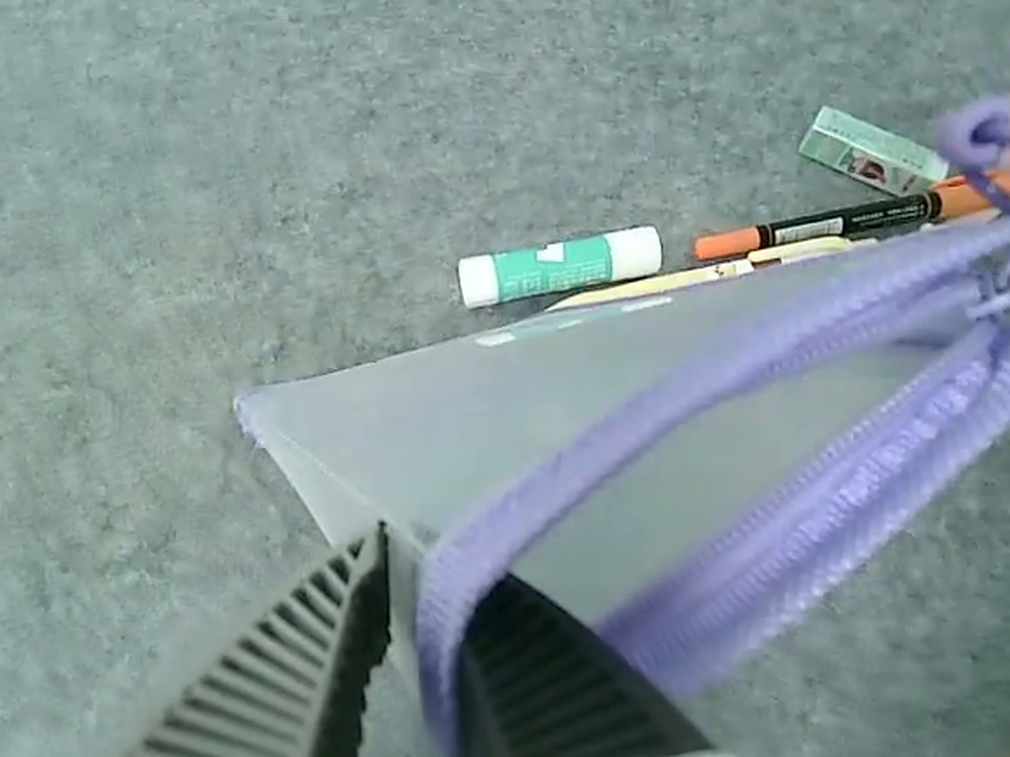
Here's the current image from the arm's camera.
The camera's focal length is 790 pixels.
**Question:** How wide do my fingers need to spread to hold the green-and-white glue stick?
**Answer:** Roughly 2 cm

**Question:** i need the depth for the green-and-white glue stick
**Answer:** Roughly 32 cm

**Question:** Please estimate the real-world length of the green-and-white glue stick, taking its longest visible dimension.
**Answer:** Roughly 8 cm

